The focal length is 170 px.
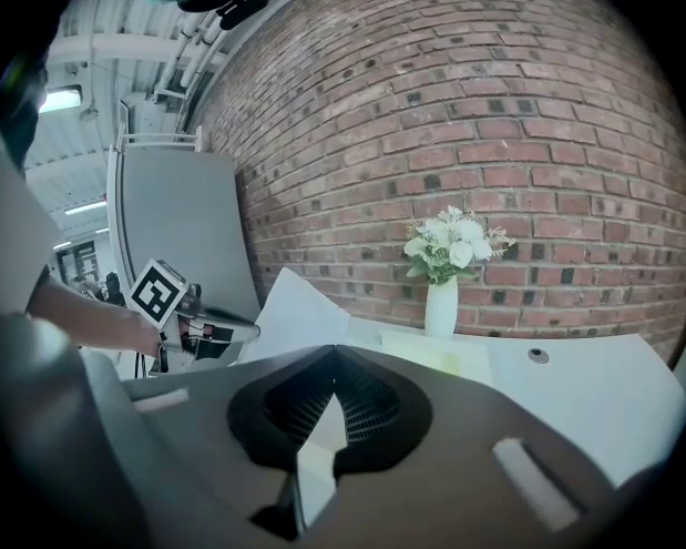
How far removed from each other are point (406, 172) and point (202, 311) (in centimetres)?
51.8

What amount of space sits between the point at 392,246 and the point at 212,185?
2.563 ft

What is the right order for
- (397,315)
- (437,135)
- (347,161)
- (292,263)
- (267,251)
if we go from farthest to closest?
(267,251)
(292,263)
(397,315)
(347,161)
(437,135)

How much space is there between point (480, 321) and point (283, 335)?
494 millimetres

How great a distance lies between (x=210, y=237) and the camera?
0.589m

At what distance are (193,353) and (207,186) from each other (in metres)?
0.702

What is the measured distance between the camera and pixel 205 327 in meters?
0.190

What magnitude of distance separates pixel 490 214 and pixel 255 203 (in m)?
0.894

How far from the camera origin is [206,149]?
88.9cm

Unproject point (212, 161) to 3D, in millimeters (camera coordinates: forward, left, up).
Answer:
(534, 581, 500)

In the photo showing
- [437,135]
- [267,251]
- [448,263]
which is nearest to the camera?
[448,263]

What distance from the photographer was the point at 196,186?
0.501 m

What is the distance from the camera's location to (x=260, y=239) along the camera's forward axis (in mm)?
763

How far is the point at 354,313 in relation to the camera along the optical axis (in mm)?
596

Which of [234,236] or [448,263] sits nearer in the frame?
[448,263]

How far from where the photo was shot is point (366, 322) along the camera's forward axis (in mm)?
555

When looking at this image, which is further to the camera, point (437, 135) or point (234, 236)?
point (234, 236)

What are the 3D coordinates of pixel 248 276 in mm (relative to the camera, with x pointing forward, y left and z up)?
(776, 474, -14)

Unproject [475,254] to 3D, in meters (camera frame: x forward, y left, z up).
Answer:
(0.227, -0.213, 0.030)

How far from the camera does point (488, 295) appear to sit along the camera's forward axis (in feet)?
1.169

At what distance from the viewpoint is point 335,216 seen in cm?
51.7

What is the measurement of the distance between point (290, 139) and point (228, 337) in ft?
2.205

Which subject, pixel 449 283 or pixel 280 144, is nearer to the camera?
pixel 449 283
